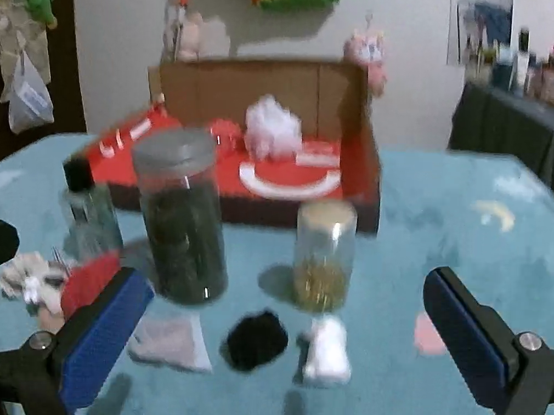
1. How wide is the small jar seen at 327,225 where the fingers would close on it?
around 1.6 inches
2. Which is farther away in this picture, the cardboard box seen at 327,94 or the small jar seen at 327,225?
the cardboard box
